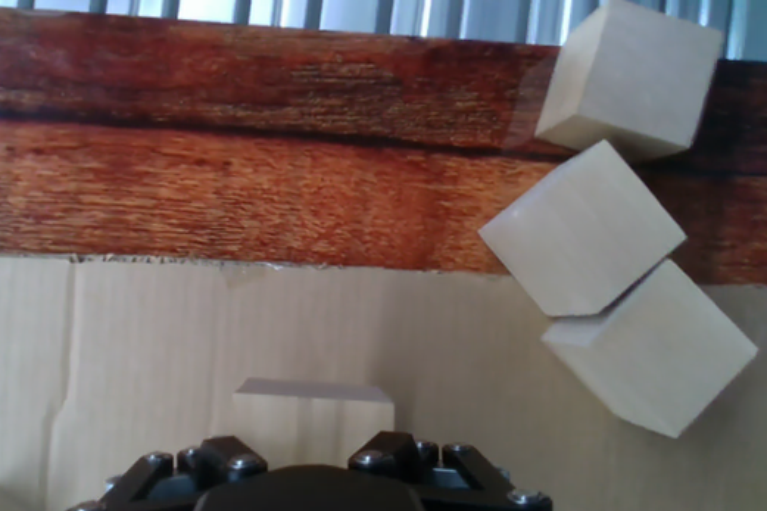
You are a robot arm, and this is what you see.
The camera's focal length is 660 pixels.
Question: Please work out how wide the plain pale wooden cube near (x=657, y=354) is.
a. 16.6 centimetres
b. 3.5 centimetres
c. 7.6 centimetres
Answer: c. 7.6 centimetres

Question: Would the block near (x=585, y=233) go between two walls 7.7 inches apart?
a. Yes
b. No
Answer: a. Yes

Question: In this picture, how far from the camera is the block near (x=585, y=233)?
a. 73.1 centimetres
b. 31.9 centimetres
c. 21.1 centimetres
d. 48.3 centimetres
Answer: b. 31.9 centimetres

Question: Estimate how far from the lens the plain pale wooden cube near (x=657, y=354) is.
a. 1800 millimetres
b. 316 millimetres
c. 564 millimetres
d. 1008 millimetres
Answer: b. 316 millimetres

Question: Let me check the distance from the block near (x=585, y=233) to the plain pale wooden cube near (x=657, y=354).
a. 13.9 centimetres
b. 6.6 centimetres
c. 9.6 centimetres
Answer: b. 6.6 centimetres

